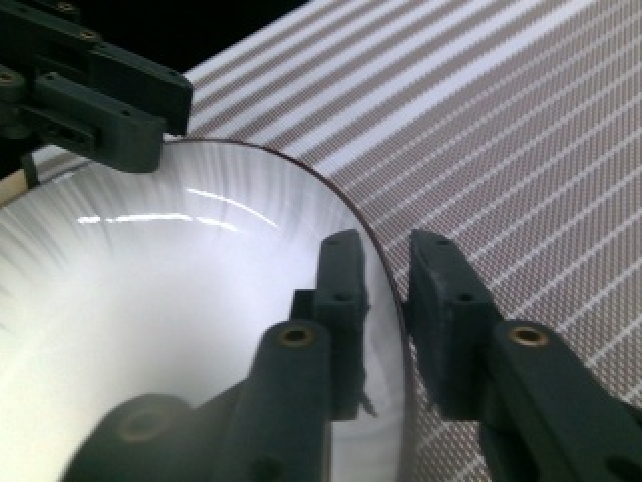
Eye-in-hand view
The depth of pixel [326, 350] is 6.5 centimeters.
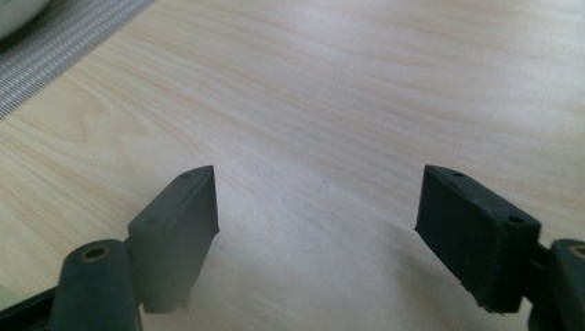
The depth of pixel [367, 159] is 14.4 centimeters.
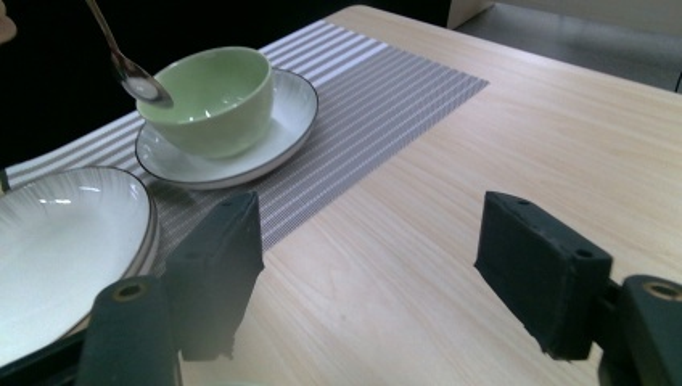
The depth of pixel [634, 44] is 150.9 centimeters.
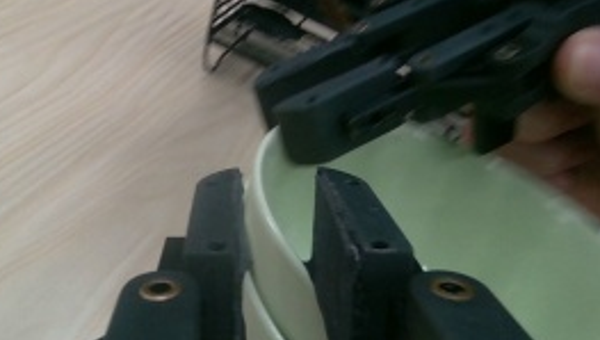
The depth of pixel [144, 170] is 27.2 centimeters.
